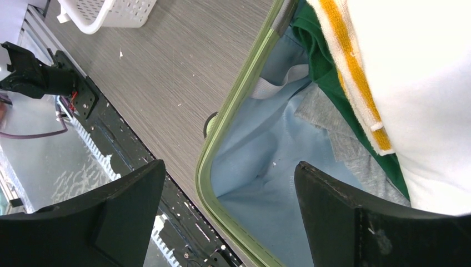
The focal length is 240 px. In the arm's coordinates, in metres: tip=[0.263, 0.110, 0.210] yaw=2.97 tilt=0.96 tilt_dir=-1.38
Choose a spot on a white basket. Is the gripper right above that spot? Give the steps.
White basket: at (92, 14)
Spot straight below the gripper: (295, 149)
Gap right in the picture ≈ -0.317 m
Gap up in the picture ≈ 0.222 m
Picture right, in the arm's axes = (cos(yaw), sin(yaw)) = (cos(2.97), sin(2.97)) = (-0.985, 0.171)
Picture up, in the arm's axes = (-sin(yaw), cos(yaw)) = (-0.171, -0.985)
Move = gap right · picture right + gap up · picture up = -0.317 · (-0.985, 0.171) + 0.222 · (-0.171, -0.985) = (0.274, -0.273) m
Target = tip + move = (0.263, 0.110) + (0.274, -0.273) = (0.537, -0.163) m
Length of the move = √(0.274² + (-0.273)²) = 0.387 m
Lined up (within 0.02 m)? 0.387 ≥ 0.02, so no
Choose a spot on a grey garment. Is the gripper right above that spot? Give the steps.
Grey garment: at (316, 110)
Spot straight below the gripper: (295, 149)
Gap right in the picture ≈ 0.033 m
Gap up in the picture ≈ 0.045 m
Picture right, in the arm's axes = (cos(yaw), sin(yaw)) = (cos(2.97), sin(2.97)) = (-0.985, 0.171)
Picture up, in the arm's axes = (-sin(yaw), cos(yaw)) = (-0.171, -0.985)
Move = gap right · picture right + gap up · picture up = 0.033 · (-0.985, 0.171) + 0.045 · (-0.171, -0.985) = (-0.040, -0.039) m
Target = tip + move = (0.263, 0.110) + (-0.040, -0.039) = (0.223, 0.071) m
Length of the move = √((-0.040)² + (-0.039)²) = 0.056 m
Lined up (within 0.02 m)? 0.056 ≥ 0.02, so no
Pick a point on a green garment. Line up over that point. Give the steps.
Green garment: at (306, 25)
Spot straight below the gripper: (295, 149)
Gap right in the picture ≈ 0.034 m
Gap up in the picture ≈ 0.113 m
Picture right, in the arm's axes = (cos(yaw), sin(yaw)) = (cos(2.97), sin(2.97)) = (-0.985, 0.171)
Picture up, in the arm's axes = (-sin(yaw), cos(yaw)) = (-0.171, -0.985)
Move = gap right · picture right + gap up · picture up = 0.034 · (-0.985, 0.171) + 0.113 · (-0.171, -0.985) = (-0.053, -0.105) m
Target = tip + move = (0.263, 0.110) + (-0.053, -0.105) = (0.210, 0.005) m
Length of the move = √((-0.053)² + (-0.105)²) = 0.118 m
Lined up to begin with (within 0.02 m)? 0.118 ≥ 0.02, so no
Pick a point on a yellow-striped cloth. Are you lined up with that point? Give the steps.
Yellow-striped cloth: at (349, 55)
Spot straight below the gripper: (295, 149)
Gap right in the picture ≈ 0.067 m
Gap up in the picture ≈ 0.081 m
Picture right, in the arm's axes = (cos(yaw), sin(yaw)) = (cos(2.97), sin(2.97)) = (-0.985, 0.171)
Picture up, in the arm's axes = (-sin(yaw), cos(yaw)) = (-0.171, -0.985)
Move = gap right · picture right + gap up · picture up = 0.067 · (-0.985, 0.171) + 0.081 · (-0.171, -0.985) = (-0.080, -0.068) m
Target = tip + move = (0.263, 0.110) + (-0.080, -0.068) = (0.183, 0.042) m
Length of the move = √((-0.080)² + (-0.068)²) = 0.105 m
Lined up (within 0.02 m)? 0.105 ≥ 0.02, so no
